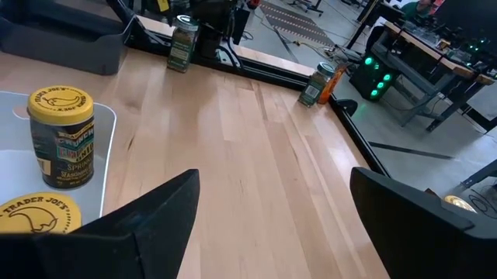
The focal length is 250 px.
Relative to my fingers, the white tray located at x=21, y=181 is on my left.
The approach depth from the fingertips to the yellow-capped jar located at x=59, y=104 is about 12.7 centimetres.
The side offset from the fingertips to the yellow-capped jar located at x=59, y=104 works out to 18.0 centimetres to the left.
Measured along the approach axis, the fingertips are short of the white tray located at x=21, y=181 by 14.1 centimetres.
